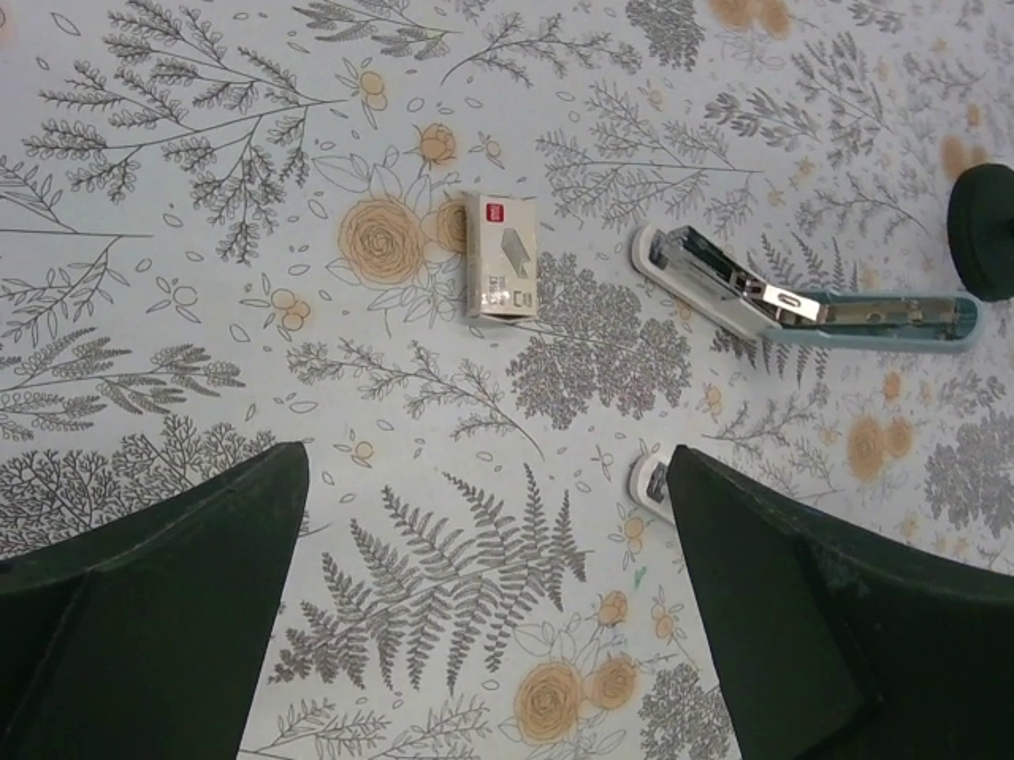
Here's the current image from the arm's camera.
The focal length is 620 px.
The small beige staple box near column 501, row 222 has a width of 3.2 cm.
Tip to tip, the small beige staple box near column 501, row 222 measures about 5.7 cm.
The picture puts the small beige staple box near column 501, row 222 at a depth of 28.4 cm.
